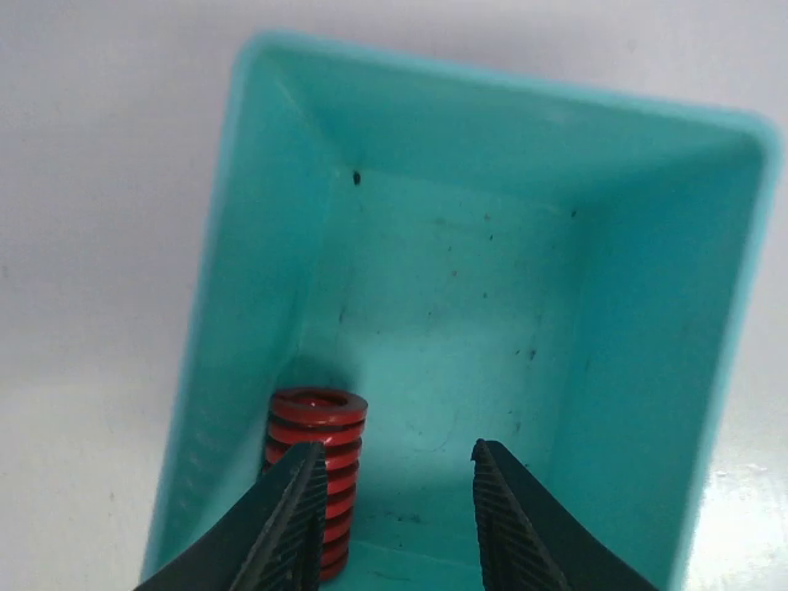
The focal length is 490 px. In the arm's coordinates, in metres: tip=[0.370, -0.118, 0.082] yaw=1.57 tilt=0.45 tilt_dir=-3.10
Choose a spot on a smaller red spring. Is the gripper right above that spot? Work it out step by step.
Smaller red spring: at (326, 415)
Spot straight below the gripper: (400, 402)
Gap right in the picture ≈ -0.021 m
Gap up in the picture ≈ 0.003 m
Picture right, in the arm's axes = (cos(yaw), sin(yaw)) = (cos(1.57), sin(1.57)) = (0.001, 1.000)
Picture up, in the arm's axes = (-sin(yaw), cos(yaw)) = (-1.000, 0.001)
Move = gap right * picture right + gap up * picture up = -0.021 * (0.001, 1.000) + 0.003 * (-1.000, 0.001) = (-0.003, -0.021) m
Goal = tip + move = (0.370, -0.118) + (-0.003, -0.021) = (0.367, -0.139) m
Distance to move = sqrt((-0.003)^2 + (-0.021)^2) = 0.021 m
Lined up (within 0.02 m)? 0.021 >= 0.02, so no
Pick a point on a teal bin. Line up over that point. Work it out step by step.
Teal bin: at (505, 257)
Spot straight below the gripper: (400, 402)
Gap right in the picture ≈ 0.035 m
Gap up in the picture ≈ 0.048 m
Picture right, in the arm's axes = (cos(yaw), sin(yaw)) = (cos(1.57), sin(1.57)) = (0.001, 1.000)
Picture up, in the arm's axes = (-sin(yaw), cos(yaw)) = (-1.000, 0.001)
Move = gap right * picture right + gap up * picture up = 0.035 * (0.001, 1.000) + 0.048 * (-1.000, 0.001) = (-0.048, 0.035) m
Goal = tip + move = (0.370, -0.118) + (-0.048, 0.035) = (0.322, -0.083) m
Distance to move = sqrt((-0.048)^2 + 0.035^2) = 0.059 m
Already lined up (within 0.02 m)? 0.059 >= 0.02, so no
